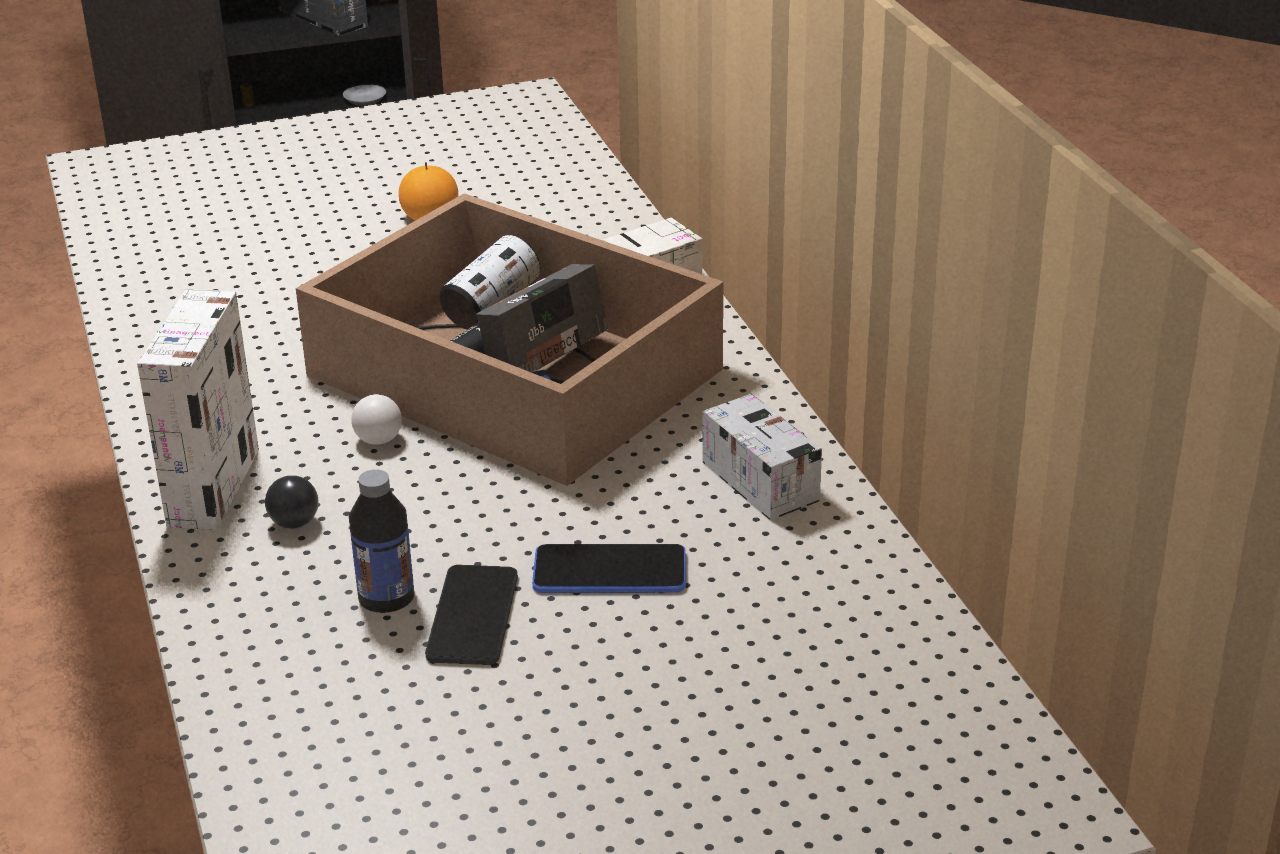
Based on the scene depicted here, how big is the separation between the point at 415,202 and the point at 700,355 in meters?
0.548

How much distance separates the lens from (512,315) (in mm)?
2316

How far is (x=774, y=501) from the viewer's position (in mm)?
2148

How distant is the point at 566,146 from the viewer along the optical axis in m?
2.946

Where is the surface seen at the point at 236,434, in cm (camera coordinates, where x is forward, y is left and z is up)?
(220.6, 44.1, -0.8)

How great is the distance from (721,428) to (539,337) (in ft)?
0.933

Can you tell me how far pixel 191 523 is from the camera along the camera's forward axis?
2160 millimetres

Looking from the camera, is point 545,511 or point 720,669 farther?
point 545,511

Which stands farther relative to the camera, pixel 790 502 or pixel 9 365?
pixel 9 365

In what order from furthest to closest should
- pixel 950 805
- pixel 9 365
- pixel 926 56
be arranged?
pixel 9 365
pixel 926 56
pixel 950 805

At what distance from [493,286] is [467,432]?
0.739 feet

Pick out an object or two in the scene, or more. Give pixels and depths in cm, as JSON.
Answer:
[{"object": "phone", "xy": [472, 615], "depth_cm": 201.9}]

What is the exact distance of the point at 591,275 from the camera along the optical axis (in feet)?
7.944

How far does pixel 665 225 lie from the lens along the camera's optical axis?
8.476 ft

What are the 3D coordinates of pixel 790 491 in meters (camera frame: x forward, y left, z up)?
(2.154, -0.161, -0.069)

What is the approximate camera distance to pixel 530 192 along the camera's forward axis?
2.823 m

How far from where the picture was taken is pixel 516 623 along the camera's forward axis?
2020 millimetres

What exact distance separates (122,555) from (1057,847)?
75.68 inches
